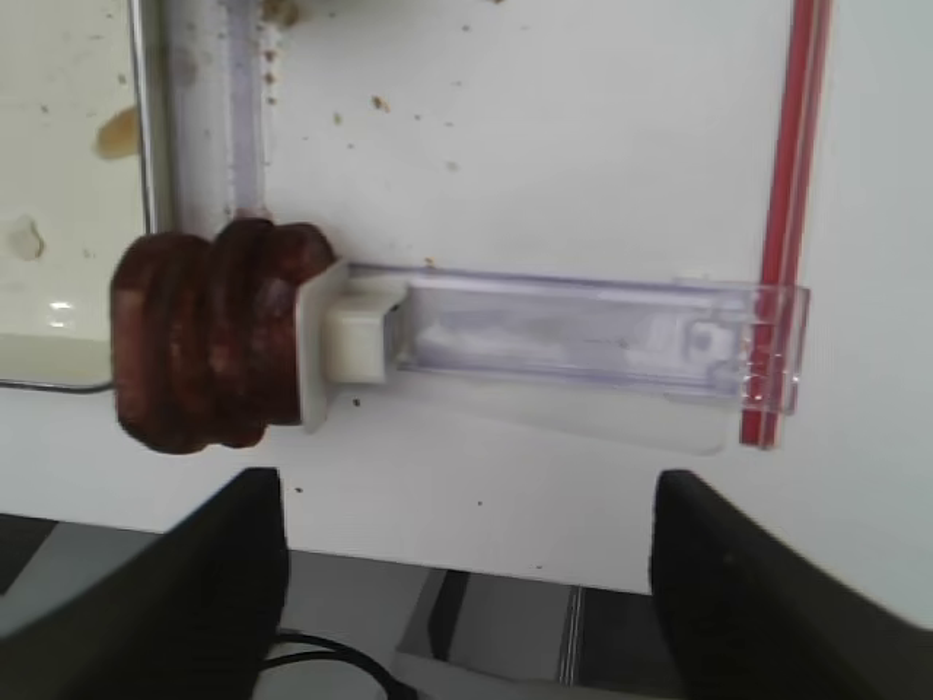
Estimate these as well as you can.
Q1. From the wrist cam's point of view, where is the meat patties located at (212, 339) relative to the gripper's aim, horizontally and vertically?
a: 6.3 cm to the right and 0.8 cm up b: 6.3 cm to the left and 0.8 cm up
A1. b: 6.3 cm to the left and 0.8 cm up

Q2. how far forward along the approach axis is the meat patties located at (212, 339) relative to the finger tips
a: 26.2 cm b: 12.9 cm c: 3.1 cm d: 6.3 cm
A2. d: 6.3 cm

